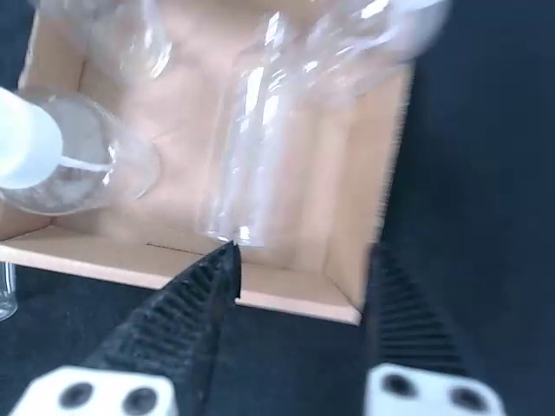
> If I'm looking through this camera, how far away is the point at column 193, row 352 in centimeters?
8.8 centimetres
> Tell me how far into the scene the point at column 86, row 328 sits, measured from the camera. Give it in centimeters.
20.8 centimetres
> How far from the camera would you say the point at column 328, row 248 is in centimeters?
21.8 centimetres
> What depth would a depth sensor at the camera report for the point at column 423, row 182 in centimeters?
22.3 centimetres
